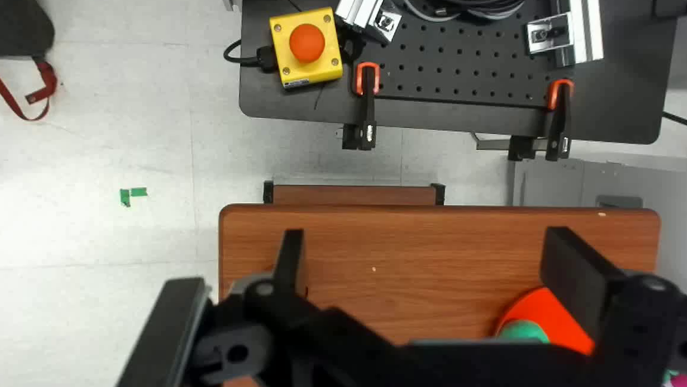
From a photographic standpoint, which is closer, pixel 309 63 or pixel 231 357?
pixel 231 357

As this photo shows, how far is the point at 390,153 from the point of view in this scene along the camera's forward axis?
1298mm

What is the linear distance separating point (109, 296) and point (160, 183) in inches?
14.26

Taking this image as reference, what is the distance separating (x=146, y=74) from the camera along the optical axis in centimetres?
119.0

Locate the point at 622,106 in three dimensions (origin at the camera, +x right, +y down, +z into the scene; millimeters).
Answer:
(384, -120, 600)

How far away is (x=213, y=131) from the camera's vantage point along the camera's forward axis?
48.64 inches

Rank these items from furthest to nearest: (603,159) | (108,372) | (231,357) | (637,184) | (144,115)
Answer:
(108,372), (144,115), (603,159), (637,184), (231,357)

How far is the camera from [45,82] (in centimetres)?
113.2

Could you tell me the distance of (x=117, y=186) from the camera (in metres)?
1.225

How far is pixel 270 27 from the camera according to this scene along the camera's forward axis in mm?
538

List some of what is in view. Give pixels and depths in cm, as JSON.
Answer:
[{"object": "black bench", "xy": [454, 110], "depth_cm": 59.5}, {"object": "table", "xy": [382, 251], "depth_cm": 55.4}]

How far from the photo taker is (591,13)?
0.539 meters

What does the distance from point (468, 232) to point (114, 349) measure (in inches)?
46.39

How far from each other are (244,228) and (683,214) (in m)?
0.693

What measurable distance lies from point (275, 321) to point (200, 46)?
1.233m

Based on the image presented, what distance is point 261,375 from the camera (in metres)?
0.114

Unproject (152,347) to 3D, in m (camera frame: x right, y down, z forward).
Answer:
(-0.040, 0.033, 0.093)
